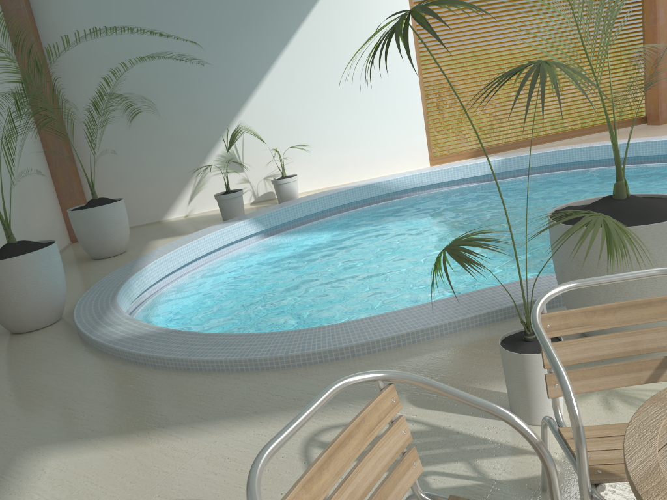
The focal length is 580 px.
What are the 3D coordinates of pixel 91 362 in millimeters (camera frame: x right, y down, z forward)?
(-1597, 742, 3812)

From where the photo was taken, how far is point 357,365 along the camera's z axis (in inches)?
122

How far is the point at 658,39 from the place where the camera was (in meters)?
9.46

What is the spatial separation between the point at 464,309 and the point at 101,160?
6937mm

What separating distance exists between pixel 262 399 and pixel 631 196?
2.04m

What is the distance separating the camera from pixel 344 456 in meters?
1.29

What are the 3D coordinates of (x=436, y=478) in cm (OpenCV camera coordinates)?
(38, 84, 212)

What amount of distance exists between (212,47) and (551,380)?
800 cm

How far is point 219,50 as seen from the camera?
8.58m

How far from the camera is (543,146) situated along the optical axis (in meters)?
9.79

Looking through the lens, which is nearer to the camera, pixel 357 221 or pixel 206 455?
pixel 206 455

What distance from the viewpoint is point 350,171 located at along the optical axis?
9.34 m

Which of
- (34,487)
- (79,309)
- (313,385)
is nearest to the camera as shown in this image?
(34,487)

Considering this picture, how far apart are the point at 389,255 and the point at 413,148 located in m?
3.96

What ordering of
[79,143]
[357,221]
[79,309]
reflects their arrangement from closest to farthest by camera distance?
[79,309], [357,221], [79,143]

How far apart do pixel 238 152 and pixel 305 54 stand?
71.2 inches

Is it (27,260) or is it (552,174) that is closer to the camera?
(27,260)

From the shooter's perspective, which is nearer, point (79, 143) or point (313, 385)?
point (313, 385)

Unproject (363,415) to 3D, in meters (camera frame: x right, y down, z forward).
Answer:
(0.07, 0.39, 1.37)

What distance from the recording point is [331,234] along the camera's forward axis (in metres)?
7.34

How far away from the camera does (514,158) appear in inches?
344

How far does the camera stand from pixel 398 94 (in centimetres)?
920

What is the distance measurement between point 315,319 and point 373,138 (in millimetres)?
5320
